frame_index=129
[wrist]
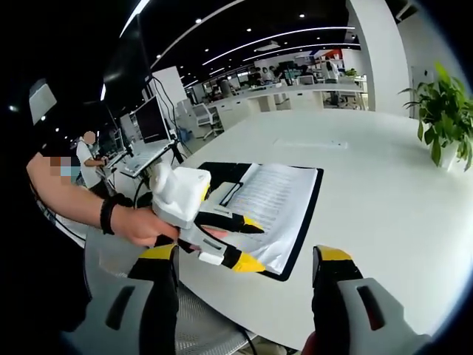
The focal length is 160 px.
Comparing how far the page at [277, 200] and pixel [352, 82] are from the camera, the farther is pixel [352, 82].
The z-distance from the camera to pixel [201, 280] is 24.5 cm.
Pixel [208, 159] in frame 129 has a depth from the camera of 69.3 cm.
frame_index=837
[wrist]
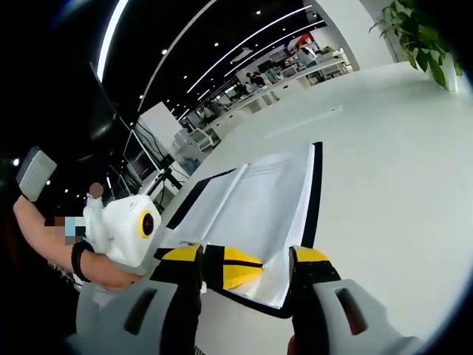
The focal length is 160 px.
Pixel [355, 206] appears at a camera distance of 15.1 cm.
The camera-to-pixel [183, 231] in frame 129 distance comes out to 18.8 cm.
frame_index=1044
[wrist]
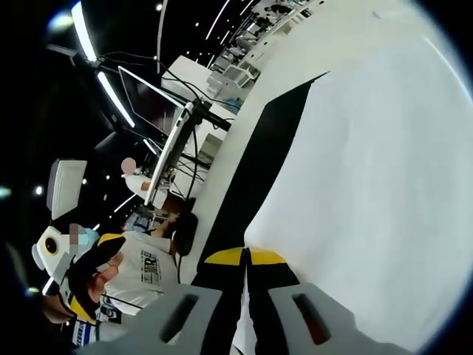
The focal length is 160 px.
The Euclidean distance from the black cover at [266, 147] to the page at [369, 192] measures 14.4 cm.
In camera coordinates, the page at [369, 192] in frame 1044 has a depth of 6.3 cm.
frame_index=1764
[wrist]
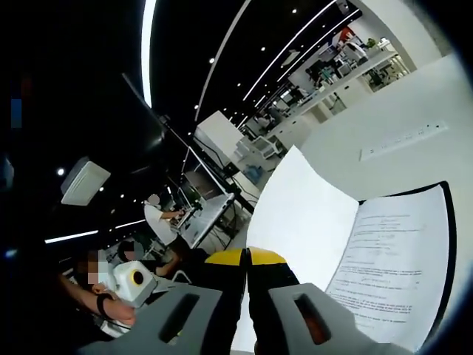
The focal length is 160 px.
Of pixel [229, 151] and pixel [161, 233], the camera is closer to pixel [161, 233].
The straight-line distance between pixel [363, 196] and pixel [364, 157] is 14.9 cm.
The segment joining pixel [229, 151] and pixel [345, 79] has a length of 351.0 cm.
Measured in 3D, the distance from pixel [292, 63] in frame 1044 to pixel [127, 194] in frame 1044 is 579.1 cm.
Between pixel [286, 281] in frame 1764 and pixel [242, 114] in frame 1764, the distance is 589.2 cm.
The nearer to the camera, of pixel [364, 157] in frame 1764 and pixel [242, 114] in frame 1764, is pixel [364, 157] in frame 1764.
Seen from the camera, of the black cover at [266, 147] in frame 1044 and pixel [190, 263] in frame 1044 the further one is pixel [190, 263] in frame 1044.
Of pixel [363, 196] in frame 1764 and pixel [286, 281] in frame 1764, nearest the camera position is pixel [286, 281] in frame 1764.
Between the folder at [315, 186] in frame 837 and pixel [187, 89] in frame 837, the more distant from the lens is pixel [187, 89] in frame 837.
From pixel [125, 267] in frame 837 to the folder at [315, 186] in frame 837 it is 26.8 cm.
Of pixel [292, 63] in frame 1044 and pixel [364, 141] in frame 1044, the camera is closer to pixel [364, 141] in frame 1044.
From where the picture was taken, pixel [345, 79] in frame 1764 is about 167.8 cm away.
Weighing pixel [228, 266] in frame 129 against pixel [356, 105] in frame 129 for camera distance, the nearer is pixel [228, 266] in frame 129.
